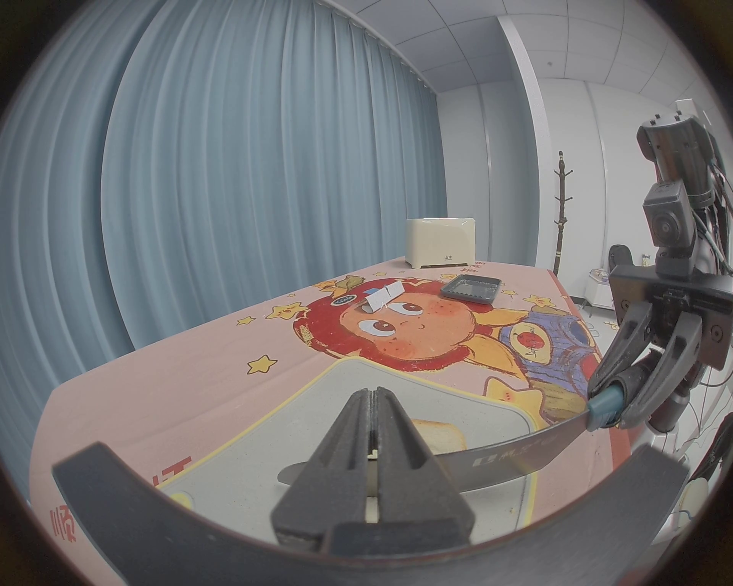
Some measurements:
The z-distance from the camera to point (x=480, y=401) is 13.9 cm.
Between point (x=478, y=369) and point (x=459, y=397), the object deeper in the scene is point (x=478, y=369).
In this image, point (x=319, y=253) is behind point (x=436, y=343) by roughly 87.0 cm.
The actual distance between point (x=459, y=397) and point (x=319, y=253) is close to 106.6 cm.
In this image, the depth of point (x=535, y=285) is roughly 39.7 cm.
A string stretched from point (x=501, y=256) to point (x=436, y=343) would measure 272.8 cm.
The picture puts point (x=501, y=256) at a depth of 230.3 cm.
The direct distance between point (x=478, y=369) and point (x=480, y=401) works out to 4.7 cm.
